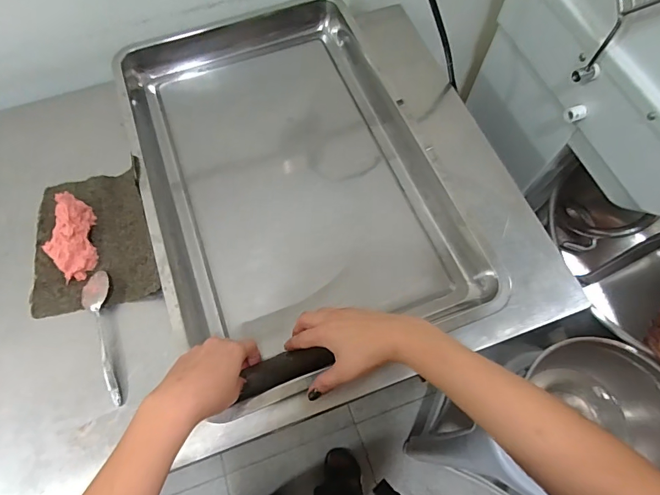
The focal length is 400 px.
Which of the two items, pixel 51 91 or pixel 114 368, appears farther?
pixel 51 91

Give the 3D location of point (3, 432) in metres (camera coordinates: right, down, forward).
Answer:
(-0.376, 0.213, 0.459)

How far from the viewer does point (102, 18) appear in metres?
0.613

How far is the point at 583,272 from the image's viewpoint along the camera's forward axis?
0.963 metres

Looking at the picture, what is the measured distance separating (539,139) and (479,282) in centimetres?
45.7

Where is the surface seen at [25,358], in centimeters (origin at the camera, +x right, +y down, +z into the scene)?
(-37.2, 13.5, 48.6)

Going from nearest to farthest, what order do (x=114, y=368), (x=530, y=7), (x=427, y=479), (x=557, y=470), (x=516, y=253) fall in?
(x=557, y=470), (x=114, y=368), (x=516, y=253), (x=530, y=7), (x=427, y=479)

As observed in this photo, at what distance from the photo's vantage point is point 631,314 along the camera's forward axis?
1042 mm

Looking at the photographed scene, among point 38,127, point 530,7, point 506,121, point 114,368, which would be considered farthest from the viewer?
point 506,121

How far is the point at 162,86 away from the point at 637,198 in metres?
0.780

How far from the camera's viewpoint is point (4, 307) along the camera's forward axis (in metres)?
0.514

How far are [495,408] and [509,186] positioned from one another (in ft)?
1.209

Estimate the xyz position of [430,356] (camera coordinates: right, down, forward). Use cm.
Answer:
(9.0, 9.7, 36.0)

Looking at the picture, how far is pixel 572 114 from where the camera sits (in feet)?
2.143

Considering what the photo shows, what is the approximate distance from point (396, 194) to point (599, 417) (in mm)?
606

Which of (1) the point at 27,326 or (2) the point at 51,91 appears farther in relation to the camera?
(2) the point at 51,91

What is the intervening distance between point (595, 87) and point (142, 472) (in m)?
0.757

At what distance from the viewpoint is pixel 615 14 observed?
53.4 cm

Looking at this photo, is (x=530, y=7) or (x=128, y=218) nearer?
(x=128, y=218)

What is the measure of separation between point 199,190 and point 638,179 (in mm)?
669

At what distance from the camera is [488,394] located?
0.333 meters

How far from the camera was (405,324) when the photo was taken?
379mm

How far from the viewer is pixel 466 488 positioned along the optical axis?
1.155 meters
